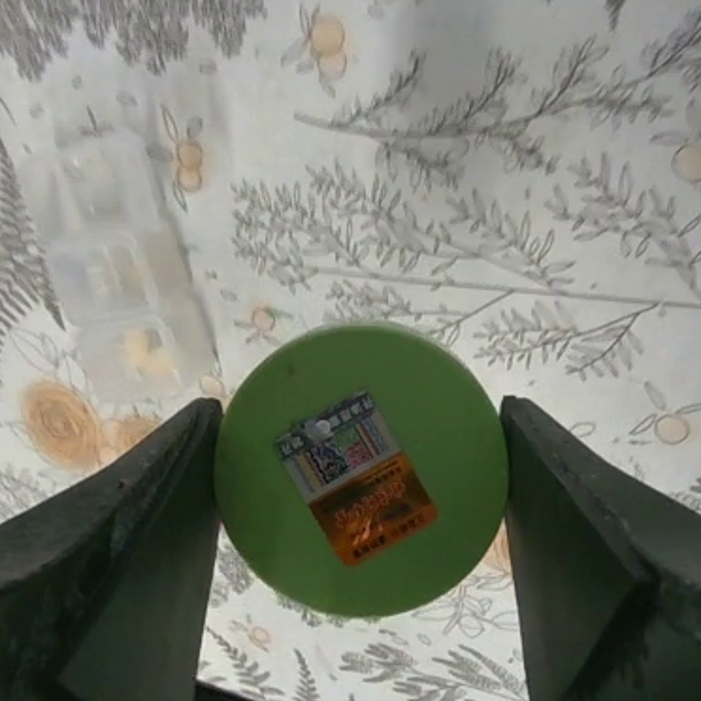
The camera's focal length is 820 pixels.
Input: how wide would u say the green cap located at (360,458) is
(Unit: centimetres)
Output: 4.7 cm
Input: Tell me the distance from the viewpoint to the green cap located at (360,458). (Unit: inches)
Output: 5.2 in
